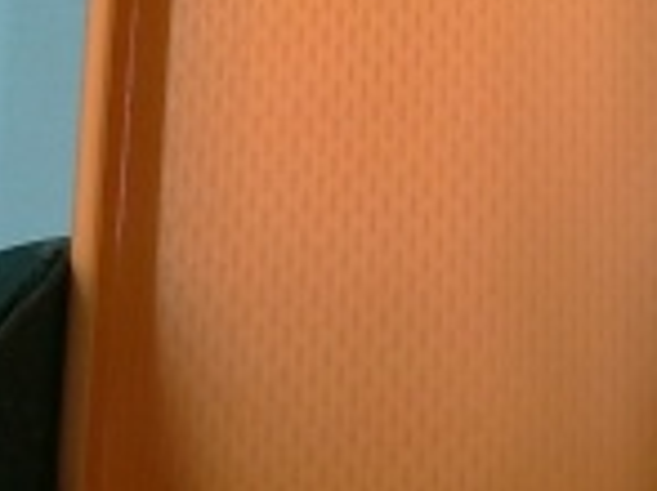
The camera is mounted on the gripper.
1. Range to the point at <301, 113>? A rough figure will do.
Around 9 cm.
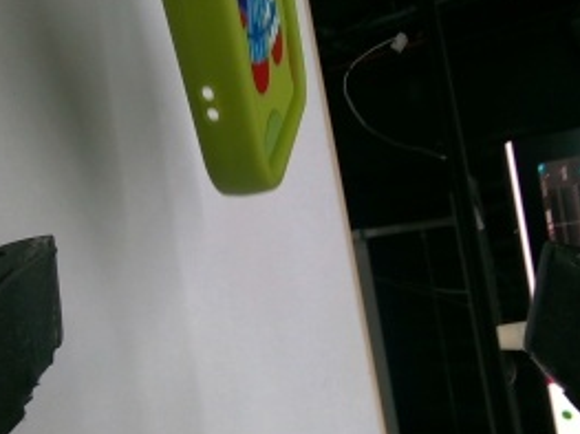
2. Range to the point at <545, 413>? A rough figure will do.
Around 176 cm.
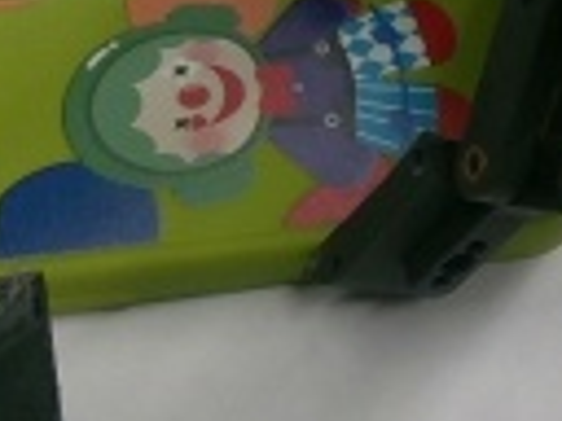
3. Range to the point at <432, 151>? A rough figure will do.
Around 14 cm.
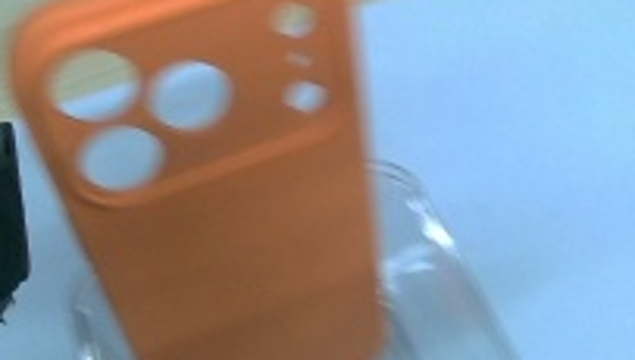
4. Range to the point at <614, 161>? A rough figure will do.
Around 29 cm.
